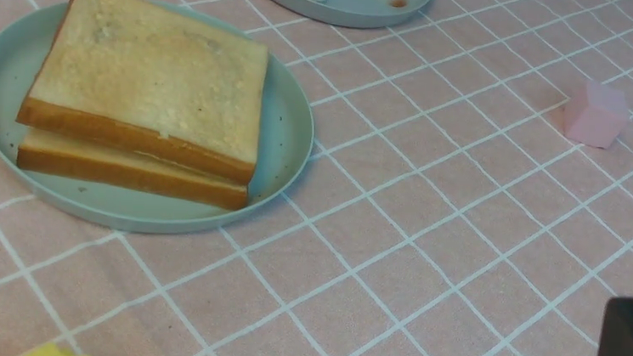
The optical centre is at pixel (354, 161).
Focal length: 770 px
Camera-frame coordinates of the top toast slice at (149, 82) (x right, y down, z forward), in centimetres?
(-12.3, -4.7, 45.5)
